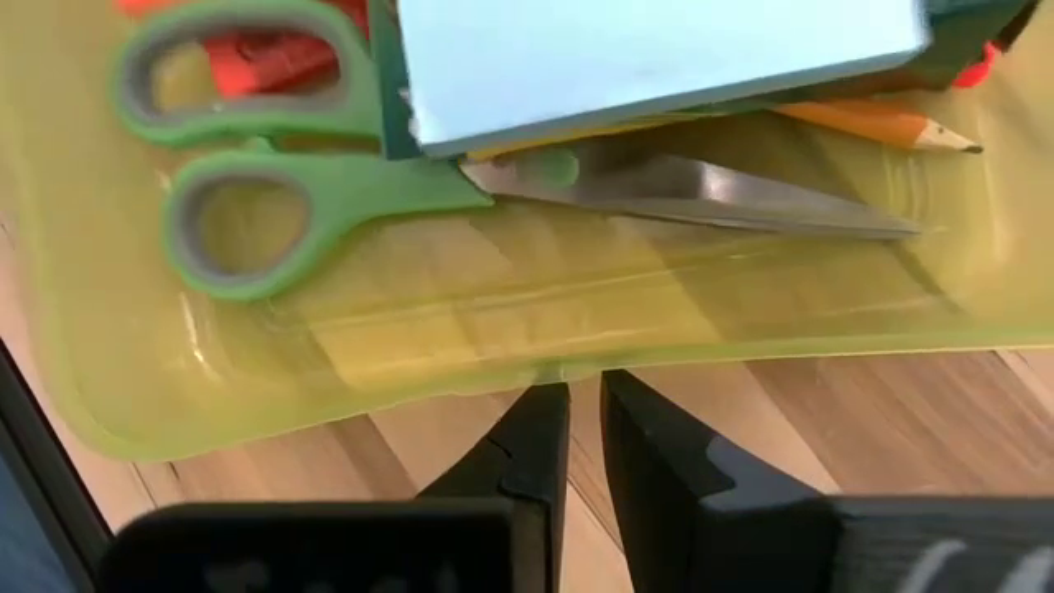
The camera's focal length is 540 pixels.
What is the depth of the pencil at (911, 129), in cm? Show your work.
True size ≈ 4.0 cm
Endpoints: (811, 102), (980, 149)
Size in the image = √((980 - 811)² + (149 - 102)²) = 175 px
Distance from the camera = focal length × true size / size in the image = 540 × 4.0 / 175 = 12.3 cm
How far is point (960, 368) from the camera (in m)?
0.121
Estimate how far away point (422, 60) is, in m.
0.091
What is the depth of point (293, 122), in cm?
13.1
